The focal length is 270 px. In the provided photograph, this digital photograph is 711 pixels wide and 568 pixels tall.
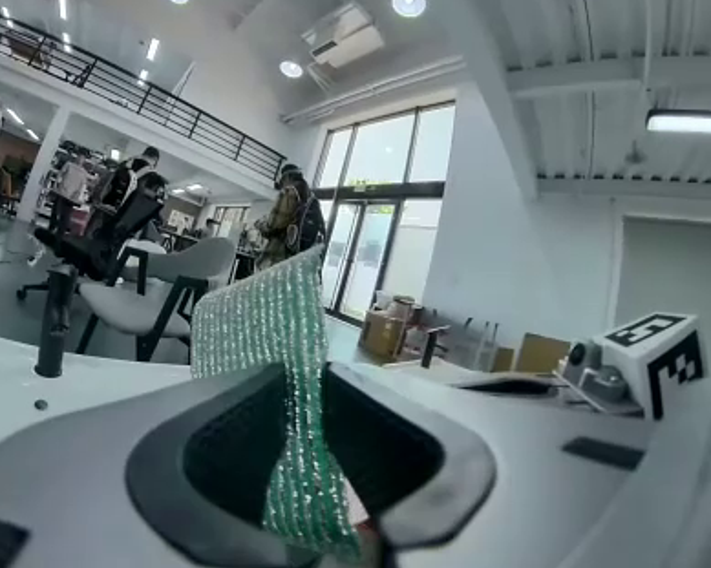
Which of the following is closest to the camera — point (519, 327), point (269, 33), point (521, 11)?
point (521, 11)

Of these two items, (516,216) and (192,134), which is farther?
(192,134)

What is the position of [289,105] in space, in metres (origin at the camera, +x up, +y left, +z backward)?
(4.537, 1.565, -5.903)

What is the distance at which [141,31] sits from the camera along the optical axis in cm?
307.9

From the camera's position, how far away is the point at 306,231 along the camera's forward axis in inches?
71.68

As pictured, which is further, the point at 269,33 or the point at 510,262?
the point at 269,33

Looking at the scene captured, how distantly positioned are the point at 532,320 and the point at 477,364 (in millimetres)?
839

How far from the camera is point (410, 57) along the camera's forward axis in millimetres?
4068

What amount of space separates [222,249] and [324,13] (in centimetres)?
543.3

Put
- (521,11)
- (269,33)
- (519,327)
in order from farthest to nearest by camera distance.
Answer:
1. (269,33)
2. (519,327)
3. (521,11)

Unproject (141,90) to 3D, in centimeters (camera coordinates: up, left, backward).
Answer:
(369.2, 411.4, -349.8)

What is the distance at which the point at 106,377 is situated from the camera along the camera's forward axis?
351mm

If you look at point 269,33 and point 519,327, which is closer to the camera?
point 519,327

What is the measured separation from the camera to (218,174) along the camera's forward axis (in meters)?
5.103

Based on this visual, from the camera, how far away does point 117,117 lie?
3225 millimetres

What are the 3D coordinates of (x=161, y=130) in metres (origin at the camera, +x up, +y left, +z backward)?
(2.865, 3.675, -3.906)

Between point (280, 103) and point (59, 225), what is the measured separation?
21.016 ft

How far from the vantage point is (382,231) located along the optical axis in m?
4.834

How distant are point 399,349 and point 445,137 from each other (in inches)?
138.89

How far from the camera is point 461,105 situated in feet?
12.704

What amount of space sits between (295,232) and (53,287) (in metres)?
1.584

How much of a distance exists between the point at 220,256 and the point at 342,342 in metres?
3.015

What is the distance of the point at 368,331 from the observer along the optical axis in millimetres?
3792
